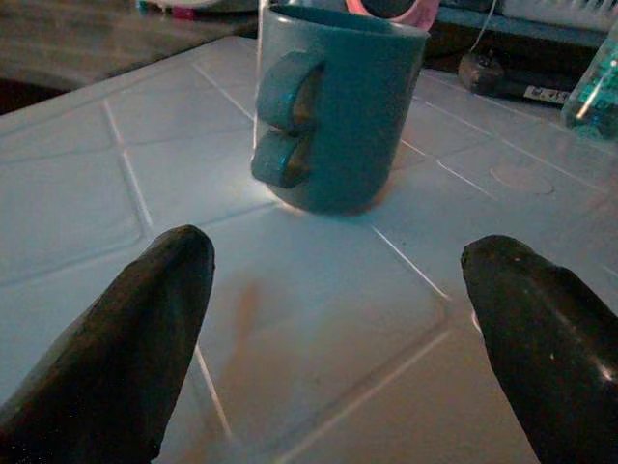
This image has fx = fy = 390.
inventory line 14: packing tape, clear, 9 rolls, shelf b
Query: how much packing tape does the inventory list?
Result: 9 rolls
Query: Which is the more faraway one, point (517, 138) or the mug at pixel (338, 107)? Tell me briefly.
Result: Point (517, 138) is deeper.
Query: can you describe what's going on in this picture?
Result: Two dark gripper fingers reach in from the bottom corners over a pale tiled surface with some brownish staining. A teal mug sits ahead of them, with a pink ring-shaped item, a dark object and part of a clear container in the background. The lighting is fairly dim.
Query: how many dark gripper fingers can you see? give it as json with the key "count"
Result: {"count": 2}
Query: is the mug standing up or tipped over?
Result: The mug is standing upright.
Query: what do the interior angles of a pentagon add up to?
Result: 540 degrees
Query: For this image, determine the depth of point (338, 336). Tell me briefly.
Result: Close to 12.9 centimetres.
